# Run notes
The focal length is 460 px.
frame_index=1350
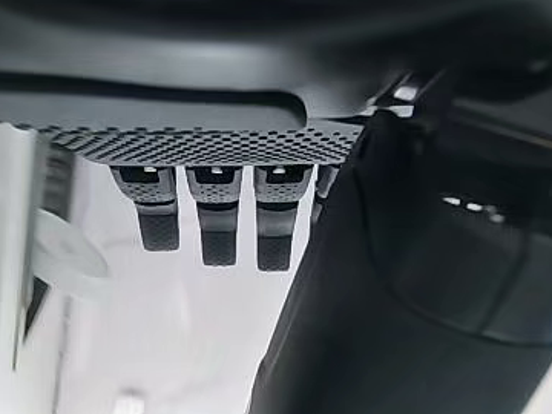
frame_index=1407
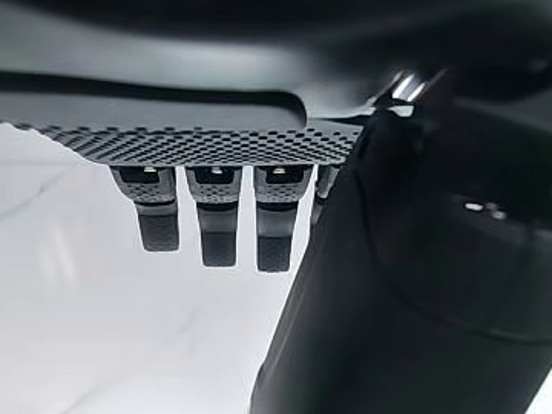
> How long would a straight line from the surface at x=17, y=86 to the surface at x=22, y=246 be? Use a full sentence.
The direct distance between the surface at x=17, y=86 and the surface at x=22, y=246 works out to 78.0 centimeters.
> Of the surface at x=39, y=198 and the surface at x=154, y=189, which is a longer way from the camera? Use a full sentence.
Ranking the surface at x=39, y=198 and the surface at x=154, y=189 by depth, the farther comes out as the surface at x=39, y=198.
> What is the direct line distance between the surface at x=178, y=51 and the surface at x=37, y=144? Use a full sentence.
The 3D distance between the surface at x=178, y=51 and the surface at x=37, y=144 comes to 72.8 centimeters.
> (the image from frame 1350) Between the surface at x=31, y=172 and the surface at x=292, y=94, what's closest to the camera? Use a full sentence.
Between the surface at x=31, y=172 and the surface at x=292, y=94, the one that comes first in depth is the surface at x=292, y=94.
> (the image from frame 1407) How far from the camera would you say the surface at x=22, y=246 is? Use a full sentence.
Seen from the camera, the surface at x=22, y=246 lies at a depth of 73.6 centimeters.
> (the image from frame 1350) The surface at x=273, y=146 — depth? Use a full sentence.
Seen from the camera, the surface at x=273, y=146 lies at a depth of 9.6 centimeters.
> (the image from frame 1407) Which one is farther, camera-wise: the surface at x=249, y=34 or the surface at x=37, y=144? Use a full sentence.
Depth comparison of the surface at x=249, y=34 and the surface at x=37, y=144: the farther is the surface at x=37, y=144.
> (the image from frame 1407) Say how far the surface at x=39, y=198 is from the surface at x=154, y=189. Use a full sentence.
The vector from the surface at x=39, y=198 to the surface at x=154, y=189 has a length of 66.7 centimeters.
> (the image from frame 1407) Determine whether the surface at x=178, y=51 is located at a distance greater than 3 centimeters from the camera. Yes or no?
yes
